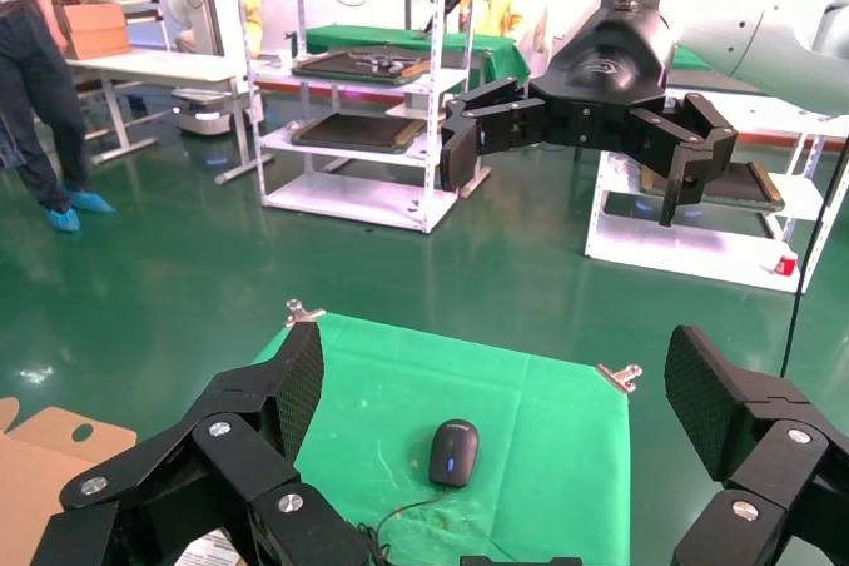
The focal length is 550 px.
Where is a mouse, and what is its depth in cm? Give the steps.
Position in the image: (452, 452)
Opposite edges: (448, 486), (459, 419)
Size in the image = sqrt((459 - 448)**2 + (486 - 419)**2) = 68 px
Physical size ~ 8.5 cm
Depth = focal length * physical size / size in the image = 550 * 8.5 / 68 = 68.8 cm
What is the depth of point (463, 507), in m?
0.660
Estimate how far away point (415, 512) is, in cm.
65.3
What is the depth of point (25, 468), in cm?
65.6
